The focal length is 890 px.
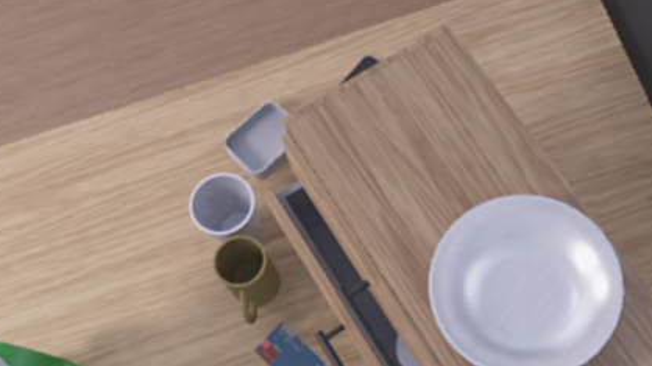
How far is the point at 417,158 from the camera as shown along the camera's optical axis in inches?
36.40

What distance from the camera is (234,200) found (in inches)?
48.60

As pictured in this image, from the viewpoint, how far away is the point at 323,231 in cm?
112.2

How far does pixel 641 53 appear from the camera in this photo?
4.285 ft

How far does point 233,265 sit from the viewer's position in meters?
1.210

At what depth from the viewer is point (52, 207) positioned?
51.59 inches

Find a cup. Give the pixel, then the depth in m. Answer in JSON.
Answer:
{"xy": [225, 207], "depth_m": 1.246}

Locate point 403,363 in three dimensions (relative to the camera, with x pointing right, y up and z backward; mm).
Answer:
(89, -209, -1009)

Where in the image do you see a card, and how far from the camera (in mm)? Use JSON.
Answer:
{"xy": [289, 357], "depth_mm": 1179}

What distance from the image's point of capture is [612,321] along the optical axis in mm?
796

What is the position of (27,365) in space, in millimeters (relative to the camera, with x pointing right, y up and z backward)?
(-349, -214, -1049)

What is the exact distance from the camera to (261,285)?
1146mm

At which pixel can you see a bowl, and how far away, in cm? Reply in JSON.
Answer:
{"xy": [526, 287], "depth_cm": 85.3}

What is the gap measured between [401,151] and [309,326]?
1.188 feet

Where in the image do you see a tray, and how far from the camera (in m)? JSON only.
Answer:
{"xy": [259, 142], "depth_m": 1.305}
